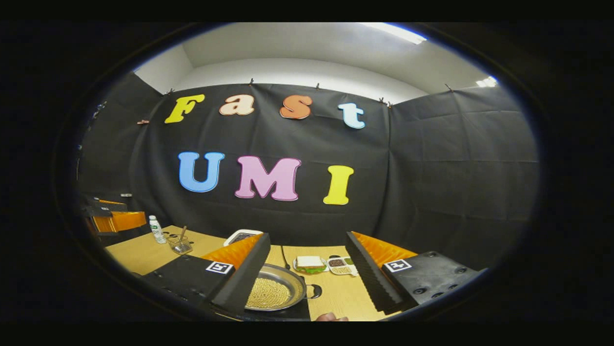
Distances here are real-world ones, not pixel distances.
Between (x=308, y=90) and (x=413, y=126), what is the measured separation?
0.81 metres

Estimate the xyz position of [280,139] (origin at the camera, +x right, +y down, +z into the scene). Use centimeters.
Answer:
(-15.5, -22.8, 84.0)

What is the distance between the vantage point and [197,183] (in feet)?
2.48

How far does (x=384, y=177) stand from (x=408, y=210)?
32.8 centimetres

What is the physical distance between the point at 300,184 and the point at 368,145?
0.55m

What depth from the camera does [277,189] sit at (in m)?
0.82

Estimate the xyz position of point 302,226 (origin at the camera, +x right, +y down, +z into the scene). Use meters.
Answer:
(-0.025, 0.358, 0.838)

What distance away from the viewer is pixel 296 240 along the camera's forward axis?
829mm

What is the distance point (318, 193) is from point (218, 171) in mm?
633

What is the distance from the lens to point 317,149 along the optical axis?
0.87 m

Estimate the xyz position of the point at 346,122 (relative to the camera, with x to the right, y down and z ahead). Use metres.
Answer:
(0.265, -0.390, 0.915)

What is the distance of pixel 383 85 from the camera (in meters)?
1.01

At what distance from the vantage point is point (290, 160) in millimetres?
837

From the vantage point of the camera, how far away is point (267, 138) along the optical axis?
0.83 m

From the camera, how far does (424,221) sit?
633 millimetres

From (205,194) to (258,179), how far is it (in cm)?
39.1

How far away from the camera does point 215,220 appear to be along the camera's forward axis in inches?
30.09

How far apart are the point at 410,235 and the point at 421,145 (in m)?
0.68
